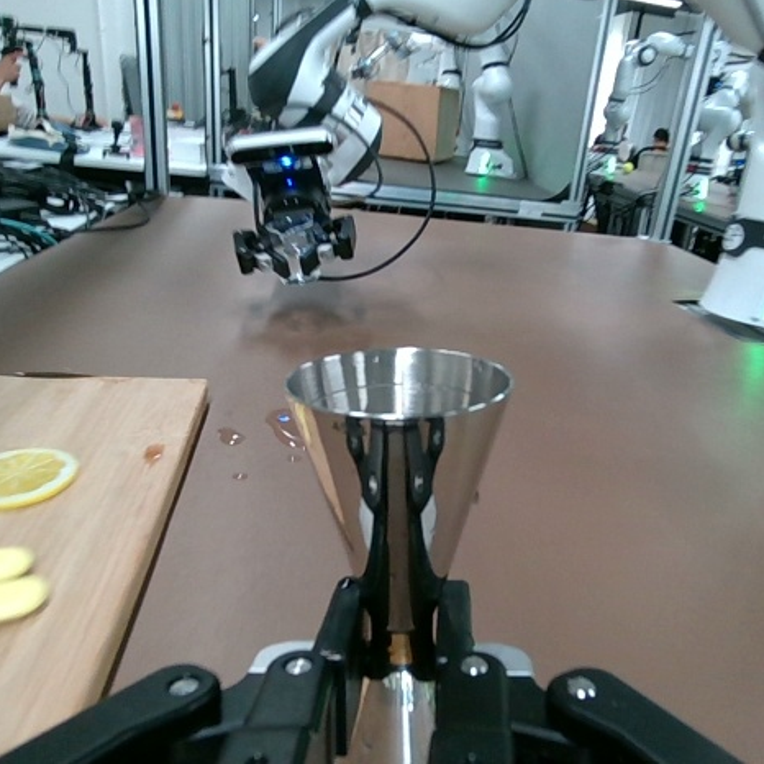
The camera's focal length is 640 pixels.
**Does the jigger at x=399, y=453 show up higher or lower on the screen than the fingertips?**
higher

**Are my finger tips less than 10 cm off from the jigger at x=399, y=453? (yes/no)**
yes

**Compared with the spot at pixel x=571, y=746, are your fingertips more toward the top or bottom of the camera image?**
top

